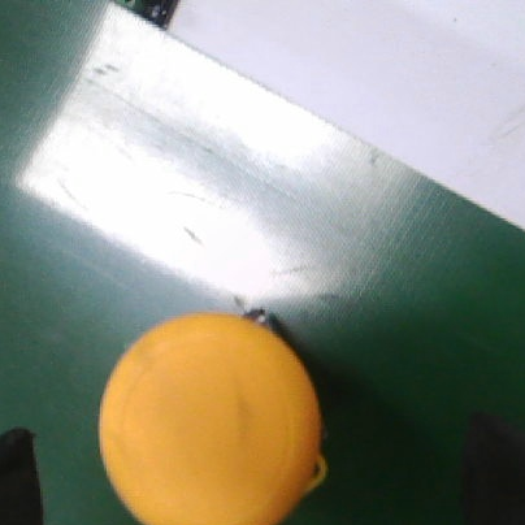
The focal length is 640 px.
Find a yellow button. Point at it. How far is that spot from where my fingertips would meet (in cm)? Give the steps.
Where the fingertips would meet: pixel (260, 472), depth ~ 11.7 cm
Yellow button: pixel (209, 429), depth ~ 11.0 cm
Forward = object depth - fingertip depth = 11.0 - 11.7 = -0.7 cm
Right of the fingertips ~ -0.9 cm
Down from the fingertips ~ -0.9 cm
Distance = sqrt(forward**2 + right**2 + down**2) = sqrt((-0.7)**2 + (-0.9)**2 + (-0.9)**2) = 1.5 cm
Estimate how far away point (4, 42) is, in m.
0.19
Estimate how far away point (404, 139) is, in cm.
24.9
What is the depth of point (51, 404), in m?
0.19
